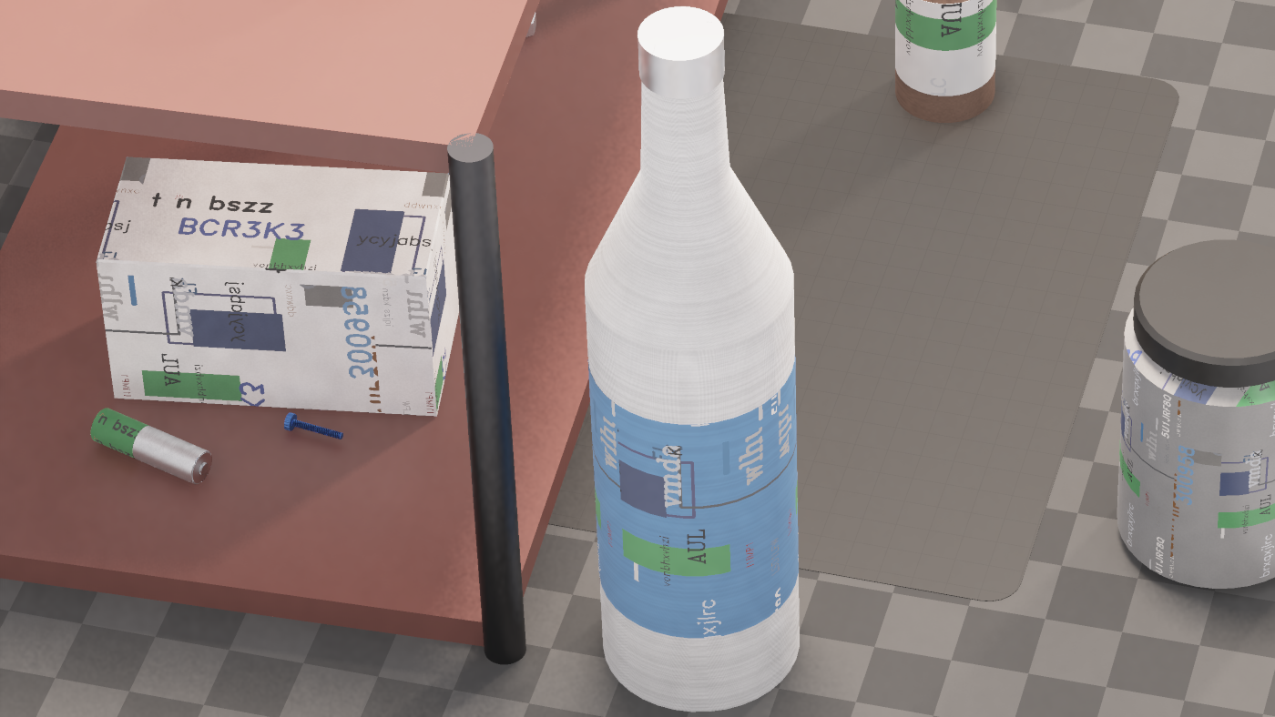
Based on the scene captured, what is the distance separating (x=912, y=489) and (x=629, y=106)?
0.831 feet

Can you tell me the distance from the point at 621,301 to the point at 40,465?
12.69 inches

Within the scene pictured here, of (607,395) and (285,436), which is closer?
(607,395)

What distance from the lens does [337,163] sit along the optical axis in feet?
7.350

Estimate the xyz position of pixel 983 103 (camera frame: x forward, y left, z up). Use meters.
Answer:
(2.269, -0.148, 0.110)

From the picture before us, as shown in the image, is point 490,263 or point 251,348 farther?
point 251,348

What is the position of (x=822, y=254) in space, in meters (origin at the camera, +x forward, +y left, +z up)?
(2.207, -0.077, 0.043)

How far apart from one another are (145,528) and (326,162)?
229 millimetres

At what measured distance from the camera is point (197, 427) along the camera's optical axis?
6.961ft

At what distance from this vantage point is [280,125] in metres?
1.885

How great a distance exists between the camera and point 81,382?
2.143m

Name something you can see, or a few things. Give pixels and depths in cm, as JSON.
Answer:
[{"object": "bolt", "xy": [293, 423], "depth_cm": 211.5}, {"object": "bottle", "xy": [693, 401], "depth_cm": 190.6}]

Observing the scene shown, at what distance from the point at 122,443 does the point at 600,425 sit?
0.816 feet

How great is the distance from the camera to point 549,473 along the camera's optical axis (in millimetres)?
2095

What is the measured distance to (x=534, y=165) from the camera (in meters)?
2.235

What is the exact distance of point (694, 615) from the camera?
197.9 cm

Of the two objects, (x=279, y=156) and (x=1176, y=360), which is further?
(x=279, y=156)

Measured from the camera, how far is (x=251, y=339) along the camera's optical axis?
2104mm
